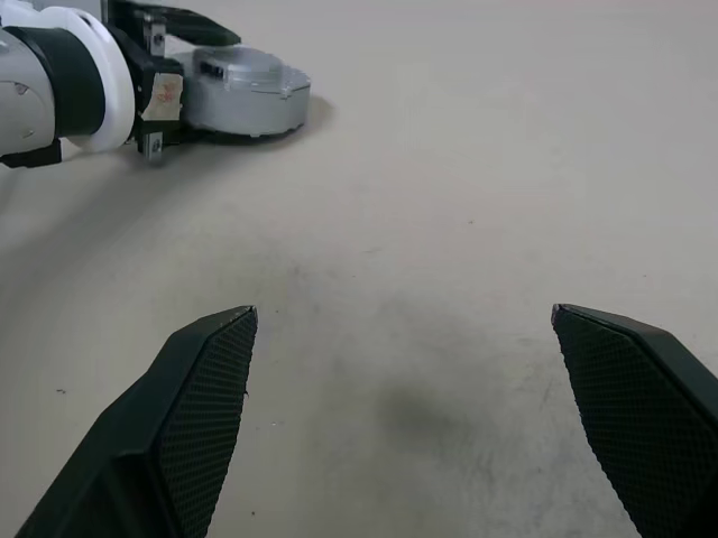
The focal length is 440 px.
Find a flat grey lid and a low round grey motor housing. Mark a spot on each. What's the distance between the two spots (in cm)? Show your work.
Flat grey lid: at (249, 76), depth ~ 24.9 cm
Low round grey motor housing: at (260, 111), depth ~ 26.1 cm
Offset in the image plane ~ 1.6 cm
Depth offset = 26.1 - 24.9 = 1.2 cm
Straight-line distance = sqrt(offset in the image plane**2 + depth offset**2) = sqrt(1.6**2 + 1.2**2) = 2.0 cm
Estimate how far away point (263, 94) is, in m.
0.256
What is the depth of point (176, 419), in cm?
6.2
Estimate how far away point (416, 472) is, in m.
0.132
